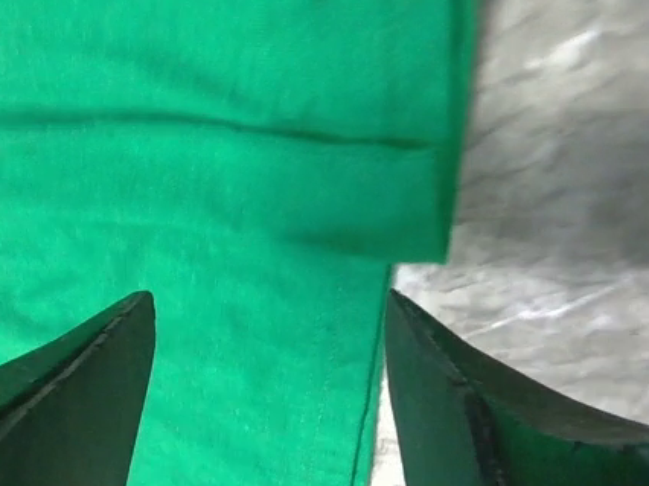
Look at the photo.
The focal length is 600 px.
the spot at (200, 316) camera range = 20 centimeters
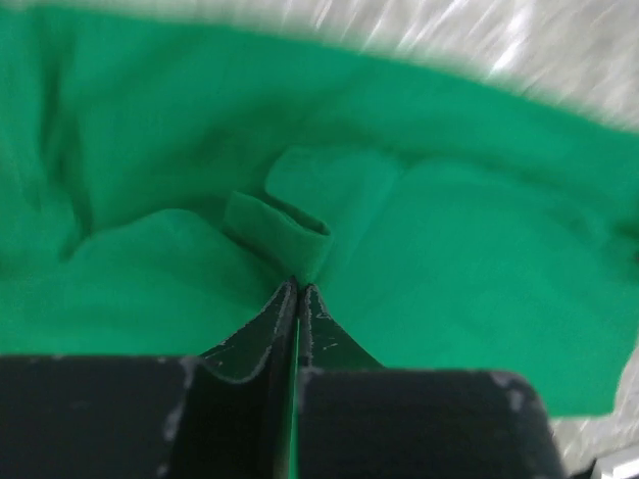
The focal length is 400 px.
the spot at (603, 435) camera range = 50 centimeters
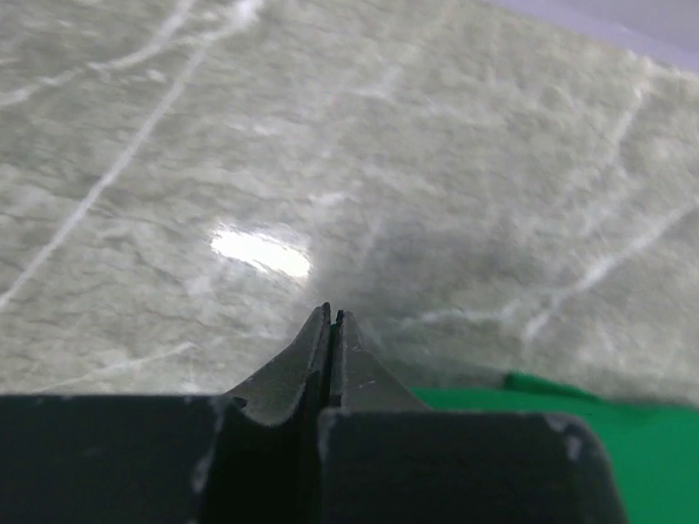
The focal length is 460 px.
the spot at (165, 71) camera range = 23 centimeters
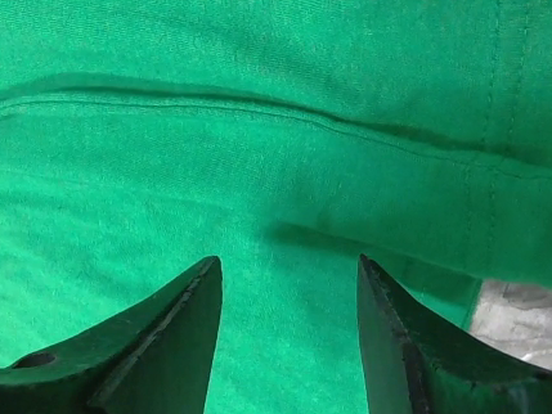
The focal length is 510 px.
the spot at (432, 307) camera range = 15 centimeters
